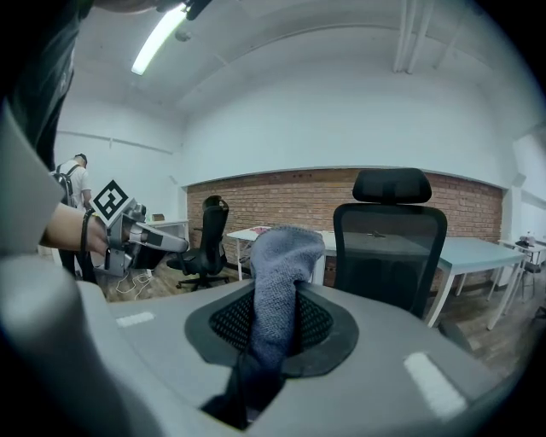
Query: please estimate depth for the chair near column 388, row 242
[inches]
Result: The camera is 17 in from the chair near column 388, row 242.
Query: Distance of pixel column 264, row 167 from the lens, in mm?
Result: Pixel column 264, row 167 sits about 1466 mm away.
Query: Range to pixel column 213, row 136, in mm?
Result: Roughly 1810 mm from the viewpoint.
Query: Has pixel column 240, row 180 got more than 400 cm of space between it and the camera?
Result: nope
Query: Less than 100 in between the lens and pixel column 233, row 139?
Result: yep
